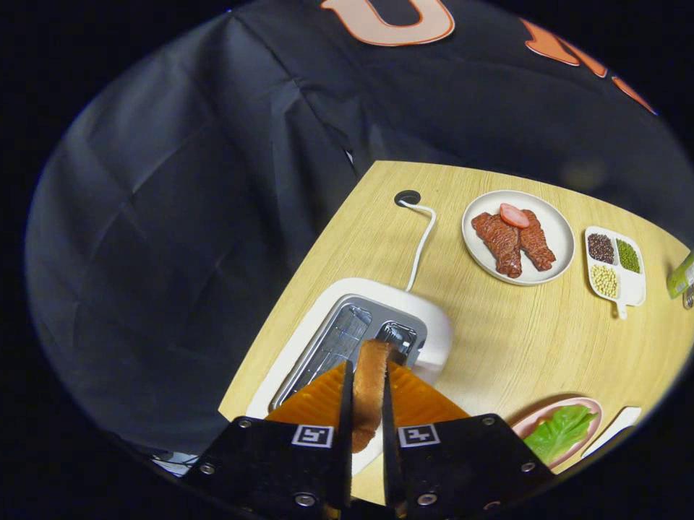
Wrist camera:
- range the spot at pixel 366,231 to the white plate at pixel 556,224: 374 millimetres
- additional distance the black grommet at pixel 407,197 beyond the white plate at pixel 556,224: 193 millimetres
- the spot at pixel 374,232 distance from viewpoint: 467 millimetres
- depth to the white toaster at pixel 430,325: 162 millimetres
- the wooden table at pixel 520,332 camera distance: 254 millimetres
- sensor-to-spot at pixel 393,120 distance: 602 millimetres
